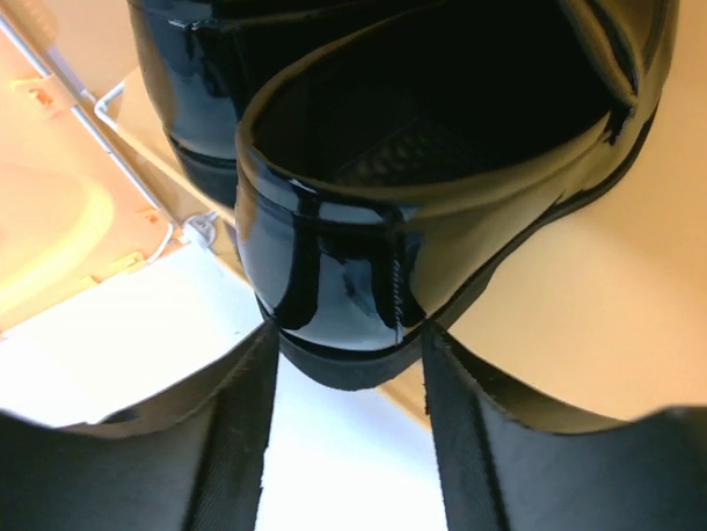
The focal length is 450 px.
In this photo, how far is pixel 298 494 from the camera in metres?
0.312

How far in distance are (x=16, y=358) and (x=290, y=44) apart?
1.178ft

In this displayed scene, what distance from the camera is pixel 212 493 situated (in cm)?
7.4

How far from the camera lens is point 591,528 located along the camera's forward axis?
1.82 inches

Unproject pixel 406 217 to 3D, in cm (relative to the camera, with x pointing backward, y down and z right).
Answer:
(-10.4, -1.1, 1.2)

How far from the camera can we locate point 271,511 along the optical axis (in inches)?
12.15

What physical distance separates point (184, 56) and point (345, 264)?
0.101 m

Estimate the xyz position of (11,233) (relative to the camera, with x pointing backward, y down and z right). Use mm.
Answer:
(-296, -21, -226)

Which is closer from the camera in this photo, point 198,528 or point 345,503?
point 198,528

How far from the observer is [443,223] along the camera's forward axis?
11.1 centimetres

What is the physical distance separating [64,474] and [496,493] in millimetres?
56

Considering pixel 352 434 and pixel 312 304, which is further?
pixel 352 434

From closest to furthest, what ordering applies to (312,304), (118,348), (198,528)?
(198,528), (312,304), (118,348)

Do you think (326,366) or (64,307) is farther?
(64,307)

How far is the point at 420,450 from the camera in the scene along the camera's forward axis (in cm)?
31.9

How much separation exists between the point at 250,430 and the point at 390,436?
0.806ft

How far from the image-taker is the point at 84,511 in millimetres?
45

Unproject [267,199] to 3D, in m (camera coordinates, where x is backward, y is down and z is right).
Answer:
(-0.108, -0.016, -0.021)

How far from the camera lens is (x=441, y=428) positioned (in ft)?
0.350

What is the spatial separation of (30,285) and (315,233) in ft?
1.071

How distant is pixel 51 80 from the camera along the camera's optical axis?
226 millimetres

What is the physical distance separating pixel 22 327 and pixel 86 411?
0.317 ft

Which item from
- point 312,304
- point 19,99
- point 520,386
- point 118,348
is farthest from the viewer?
point 118,348
